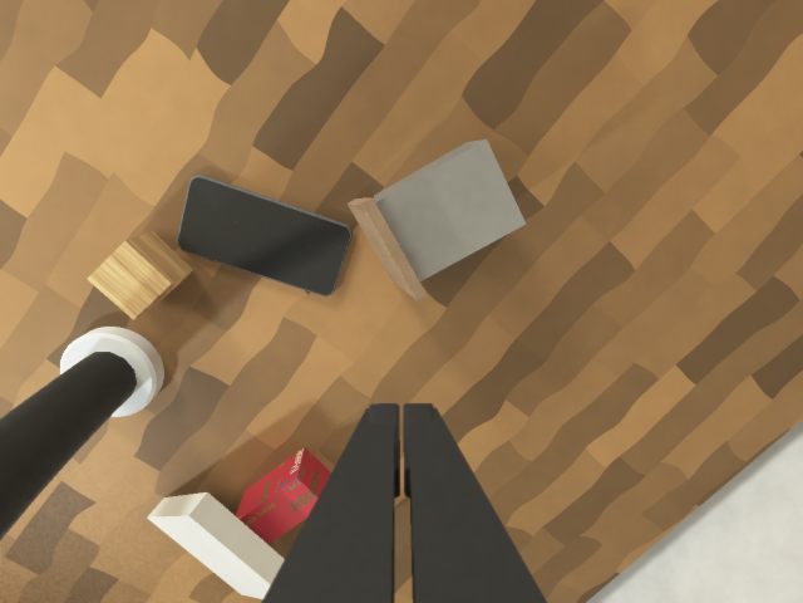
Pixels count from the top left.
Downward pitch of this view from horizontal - 72°
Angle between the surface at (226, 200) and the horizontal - 0°
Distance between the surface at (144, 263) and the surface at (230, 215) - 3.2 inches
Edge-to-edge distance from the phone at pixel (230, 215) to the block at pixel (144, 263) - 0.4 inches
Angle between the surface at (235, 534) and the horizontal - 56°
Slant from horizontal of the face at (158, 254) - 90°
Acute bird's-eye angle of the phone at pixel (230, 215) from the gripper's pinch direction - 20°
